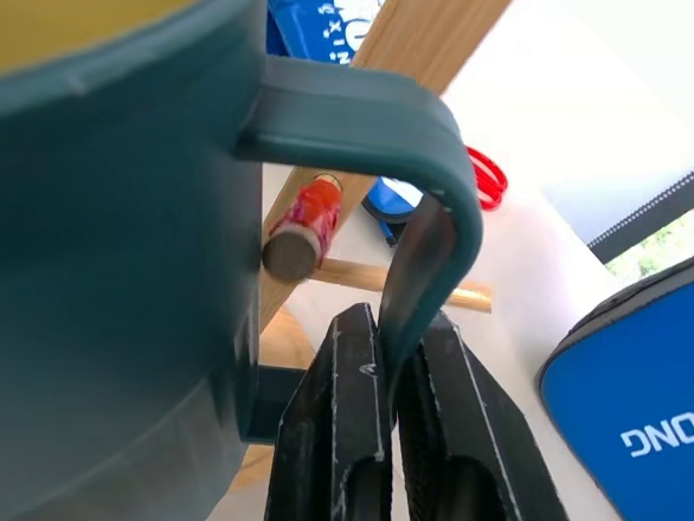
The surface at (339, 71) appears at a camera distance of 2.6 in.
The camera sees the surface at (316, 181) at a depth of 5.2 in.
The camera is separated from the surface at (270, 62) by 2.5 in.
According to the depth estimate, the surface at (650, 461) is 10.7 in from the camera.
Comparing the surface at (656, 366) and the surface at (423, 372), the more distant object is the surface at (656, 366).
